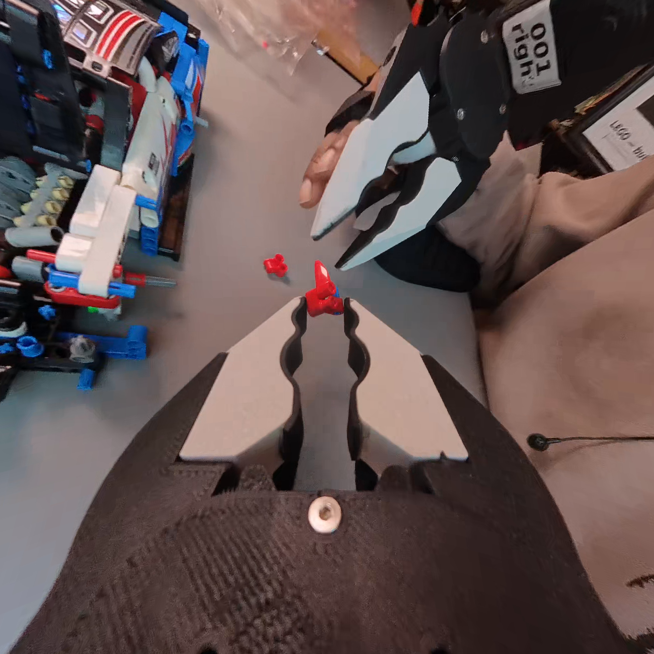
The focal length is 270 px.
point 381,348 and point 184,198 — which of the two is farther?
point 184,198

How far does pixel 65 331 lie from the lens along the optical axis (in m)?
0.126

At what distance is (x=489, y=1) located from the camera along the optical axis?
226.1cm

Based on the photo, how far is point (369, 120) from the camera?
0.140 m

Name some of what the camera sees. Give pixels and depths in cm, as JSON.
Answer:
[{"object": "connector", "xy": [276, 264], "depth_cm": 20.1}]

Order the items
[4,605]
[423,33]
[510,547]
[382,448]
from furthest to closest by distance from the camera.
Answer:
[423,33] → [4,605] → [382,448] → [510,547]

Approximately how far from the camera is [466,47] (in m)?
0.152

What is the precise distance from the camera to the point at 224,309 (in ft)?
0.566

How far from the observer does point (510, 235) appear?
0.333 metres

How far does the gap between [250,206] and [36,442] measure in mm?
190

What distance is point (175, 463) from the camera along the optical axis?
0.062 meters

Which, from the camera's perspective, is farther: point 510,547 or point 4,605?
point 4,605

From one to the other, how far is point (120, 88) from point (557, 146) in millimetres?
2119

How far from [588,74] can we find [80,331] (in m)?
0.281

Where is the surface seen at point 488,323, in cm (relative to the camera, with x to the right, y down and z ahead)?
(18.9, -0.4, 32.1)

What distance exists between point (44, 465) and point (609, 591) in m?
0.303

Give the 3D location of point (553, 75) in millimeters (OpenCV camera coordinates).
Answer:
(125, -139, 152)

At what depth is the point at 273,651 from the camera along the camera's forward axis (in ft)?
0.120
